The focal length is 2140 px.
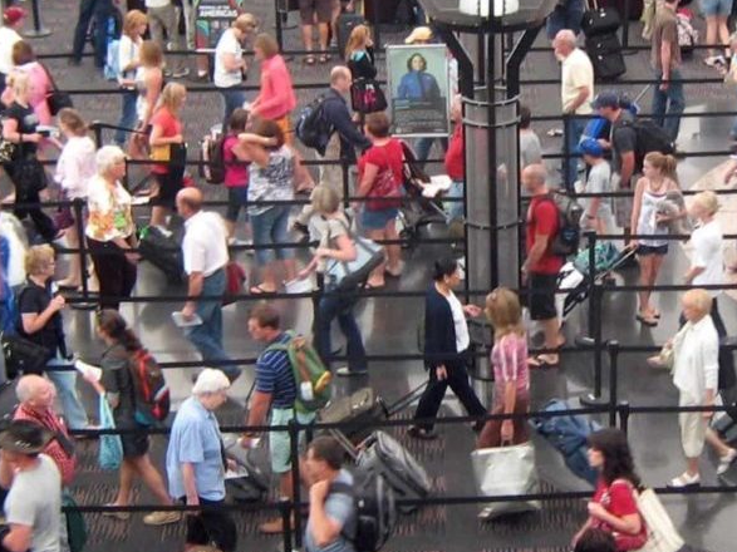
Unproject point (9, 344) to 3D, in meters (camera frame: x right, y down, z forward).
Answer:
(-2.29, 0.44, 13.91)

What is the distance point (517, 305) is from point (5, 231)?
414cm

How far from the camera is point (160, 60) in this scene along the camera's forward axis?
18226mm

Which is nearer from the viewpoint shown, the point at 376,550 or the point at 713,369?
the point at 376,550

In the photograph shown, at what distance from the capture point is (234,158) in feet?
57.7

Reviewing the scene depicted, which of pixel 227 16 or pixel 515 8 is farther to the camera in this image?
pixel 227 16

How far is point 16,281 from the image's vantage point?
1519cm

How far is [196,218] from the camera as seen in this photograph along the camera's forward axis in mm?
15122

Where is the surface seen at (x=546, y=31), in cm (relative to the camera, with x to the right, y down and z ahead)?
(194, -266, 2319)

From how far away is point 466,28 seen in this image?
14.1 metres

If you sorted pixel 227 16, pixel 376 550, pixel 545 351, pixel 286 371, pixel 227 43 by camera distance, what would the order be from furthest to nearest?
1. pixel 227 16
2. pixel 227 43
3. pixel 545 351
4. pixel 286 371
5. pixel 376 550

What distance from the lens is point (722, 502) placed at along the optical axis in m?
13.6

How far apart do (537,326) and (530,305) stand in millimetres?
272

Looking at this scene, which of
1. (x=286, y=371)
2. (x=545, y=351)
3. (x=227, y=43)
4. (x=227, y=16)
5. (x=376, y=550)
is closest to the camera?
(x=376, y=550)

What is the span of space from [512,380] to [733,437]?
2.06 meters

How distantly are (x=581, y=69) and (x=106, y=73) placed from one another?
21.1ft

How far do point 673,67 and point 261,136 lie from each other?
17.6ft

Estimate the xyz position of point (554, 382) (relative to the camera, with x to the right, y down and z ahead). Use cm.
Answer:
(134, 77, 1539)

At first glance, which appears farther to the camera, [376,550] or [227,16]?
[227,16]

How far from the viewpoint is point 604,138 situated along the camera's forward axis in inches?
697

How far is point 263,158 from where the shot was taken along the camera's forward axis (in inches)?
648

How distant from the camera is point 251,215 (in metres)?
16.7

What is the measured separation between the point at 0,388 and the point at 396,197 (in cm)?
415
